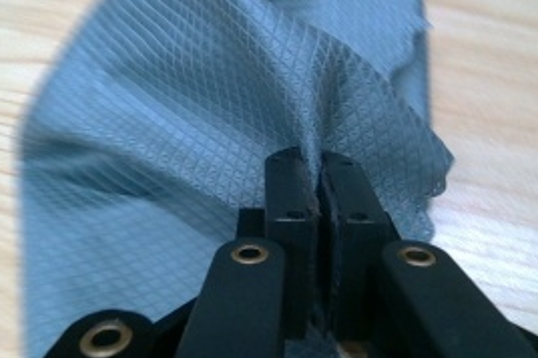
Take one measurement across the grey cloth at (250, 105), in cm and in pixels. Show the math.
True span ≈ 13.0 cm
Edge pixels: (21, 181), (424, 49)
Apparent span = sqrt((424 - 21)^2 + (181 - 49)^2) = 424 px
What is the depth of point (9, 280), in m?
0.12
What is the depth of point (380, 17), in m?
0.14
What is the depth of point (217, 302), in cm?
6.1
